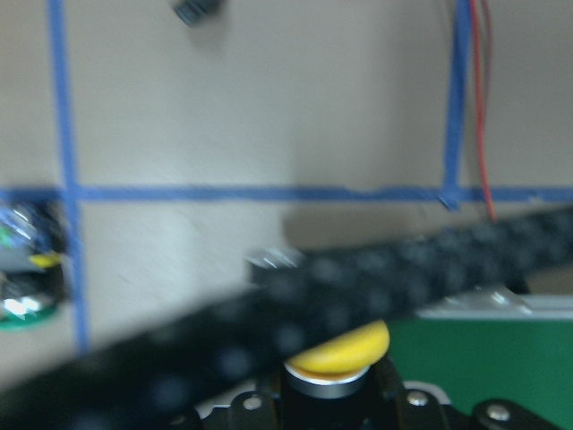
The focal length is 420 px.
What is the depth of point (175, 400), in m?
0.112
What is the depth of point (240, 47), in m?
0.246
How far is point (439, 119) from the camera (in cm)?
24.9
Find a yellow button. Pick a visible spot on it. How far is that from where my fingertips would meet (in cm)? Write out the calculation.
Where the fingertips would meet: pixel (321, 365), depth ≈ 16.0 cm
Yellow button: pixel (359, 348), depth ≈ 12.9 cm
Ahead = object depth - fingertip depth = 12.9 - 16.0 = -3.1 cm
Right of the fingertips ≈ 0.9 cm
Down from the fingertips ≈ -1.6 cm
Total distance = √(ahead² + right² + down²) = √((-3.1)² + 0.9² + (-1.6)²) = 3.6 cm
